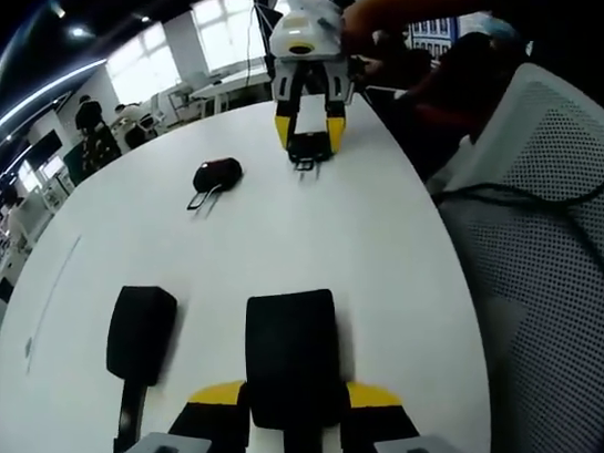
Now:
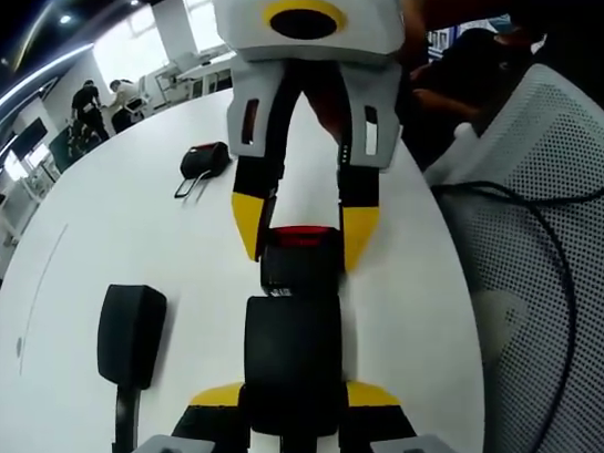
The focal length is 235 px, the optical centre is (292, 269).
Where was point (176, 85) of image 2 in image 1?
[189, 104]
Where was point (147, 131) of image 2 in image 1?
[161, 147]
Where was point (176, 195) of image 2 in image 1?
[189, 207]
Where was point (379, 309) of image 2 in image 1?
[379, 310]
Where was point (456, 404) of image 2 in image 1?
[459, 404]
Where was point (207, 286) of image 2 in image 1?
[216, 290]
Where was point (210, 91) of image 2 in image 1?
[221, 110]
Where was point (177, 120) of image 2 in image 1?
[190, 137]
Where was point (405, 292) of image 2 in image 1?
[405, 294]
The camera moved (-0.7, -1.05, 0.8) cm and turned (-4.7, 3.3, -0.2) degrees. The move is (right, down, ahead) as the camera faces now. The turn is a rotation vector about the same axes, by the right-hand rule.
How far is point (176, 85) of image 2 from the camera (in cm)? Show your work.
Same point in image 1: (189, 104)
Lens distortion: too large to triangulate
Depth: about 261.5 cm
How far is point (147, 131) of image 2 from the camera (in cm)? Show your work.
Same point in image 1: (161, 147)
Lens distortion: too large to triangulate
Depth: about 39.5 cm
